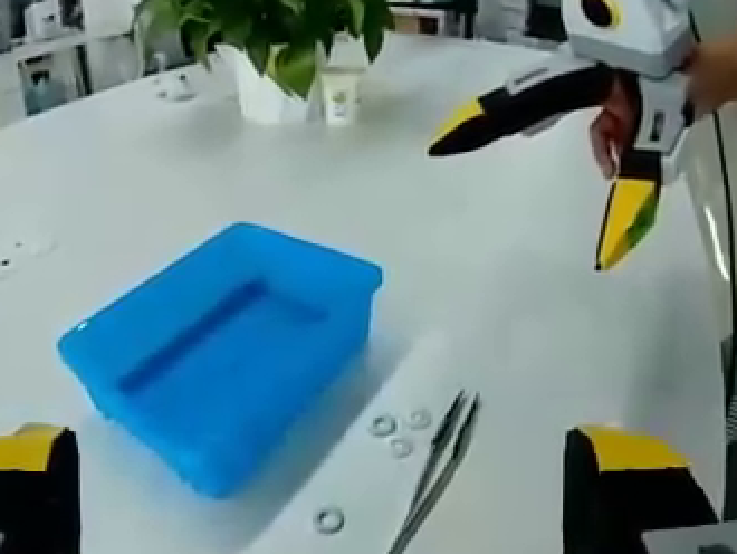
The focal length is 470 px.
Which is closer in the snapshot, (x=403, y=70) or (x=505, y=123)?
(x=505, y=123)

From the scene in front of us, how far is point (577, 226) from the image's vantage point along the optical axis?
44.8 centimetres

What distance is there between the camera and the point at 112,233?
414 mm

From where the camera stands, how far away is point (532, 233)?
1.433 ft

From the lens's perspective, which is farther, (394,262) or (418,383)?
(394,262)

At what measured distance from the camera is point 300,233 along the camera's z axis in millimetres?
424

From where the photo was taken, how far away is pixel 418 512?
8.45 inches

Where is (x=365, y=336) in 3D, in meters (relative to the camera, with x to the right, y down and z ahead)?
(-0.002, 0.039, 0.307)

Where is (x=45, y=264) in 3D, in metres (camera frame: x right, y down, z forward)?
(-0.297, -0.004, 0.363)

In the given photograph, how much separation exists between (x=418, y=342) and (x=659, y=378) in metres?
0.18

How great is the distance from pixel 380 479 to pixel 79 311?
0.845 ft

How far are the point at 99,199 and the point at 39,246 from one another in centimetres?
10.6

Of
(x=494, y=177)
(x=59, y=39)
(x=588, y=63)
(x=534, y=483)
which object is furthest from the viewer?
(x=59, y=39)

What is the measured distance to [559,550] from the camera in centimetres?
19.2

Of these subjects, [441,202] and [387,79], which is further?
[387,79]

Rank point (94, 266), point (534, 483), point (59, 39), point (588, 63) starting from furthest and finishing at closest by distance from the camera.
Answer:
point (59, 39) → point (94, 266) → point (588, 63) → point (534, 483)

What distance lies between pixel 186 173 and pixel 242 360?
33.0 cm

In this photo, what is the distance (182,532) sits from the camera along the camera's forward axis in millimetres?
194

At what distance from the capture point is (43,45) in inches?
82.78

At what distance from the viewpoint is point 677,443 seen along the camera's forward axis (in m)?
0.23

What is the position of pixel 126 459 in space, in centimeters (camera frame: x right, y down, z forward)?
(-13.0, 10.5, 22.4)

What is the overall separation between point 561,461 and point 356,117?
589 millimetres

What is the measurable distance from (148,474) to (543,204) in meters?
0.45
